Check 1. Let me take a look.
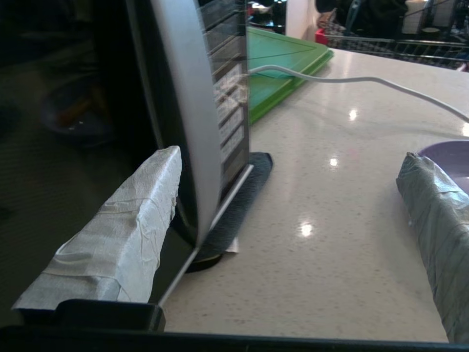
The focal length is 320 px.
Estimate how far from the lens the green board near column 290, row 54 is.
About 62.2 centimetres.
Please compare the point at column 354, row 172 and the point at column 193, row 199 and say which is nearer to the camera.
The point at column 193, row 199.
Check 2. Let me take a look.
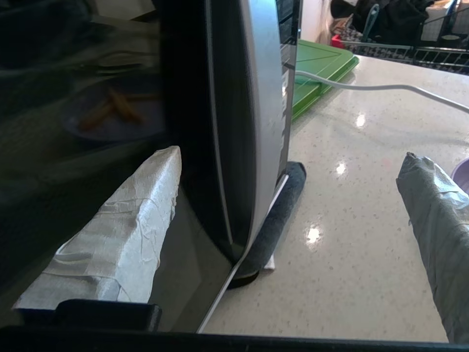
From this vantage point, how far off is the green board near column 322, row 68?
About 57.7 centimetres.
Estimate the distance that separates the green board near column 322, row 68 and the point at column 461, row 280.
About 55.8 centimetres.
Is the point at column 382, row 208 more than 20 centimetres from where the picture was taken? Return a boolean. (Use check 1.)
True
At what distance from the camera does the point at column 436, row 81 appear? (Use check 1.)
About 57.3 centimetres.
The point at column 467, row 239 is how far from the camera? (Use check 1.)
About 8.0 centimetres.
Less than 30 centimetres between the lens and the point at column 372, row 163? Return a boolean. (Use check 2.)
False
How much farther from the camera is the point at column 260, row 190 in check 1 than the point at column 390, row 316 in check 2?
11.0 centimetres.
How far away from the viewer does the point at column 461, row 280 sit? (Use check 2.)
About 7.9 centimetres.
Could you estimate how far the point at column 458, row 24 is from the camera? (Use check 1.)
About 94.0 centimetres.
